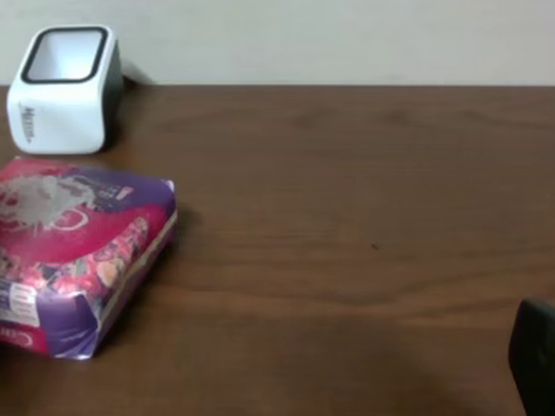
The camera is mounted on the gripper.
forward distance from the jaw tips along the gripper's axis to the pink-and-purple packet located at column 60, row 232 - 7.3 inches
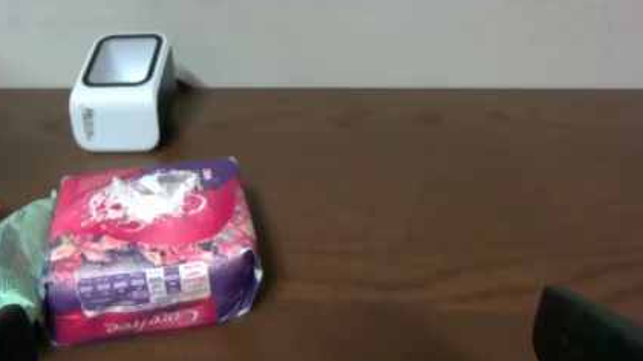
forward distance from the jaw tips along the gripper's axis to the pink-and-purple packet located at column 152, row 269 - 6.2 inches
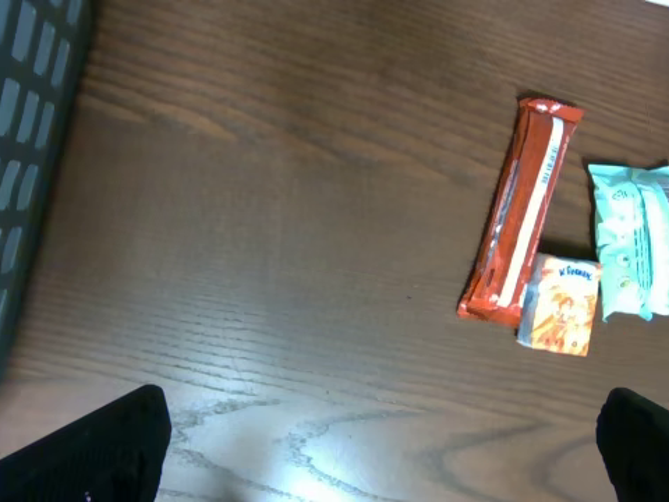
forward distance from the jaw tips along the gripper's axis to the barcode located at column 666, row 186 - 10.0 inches
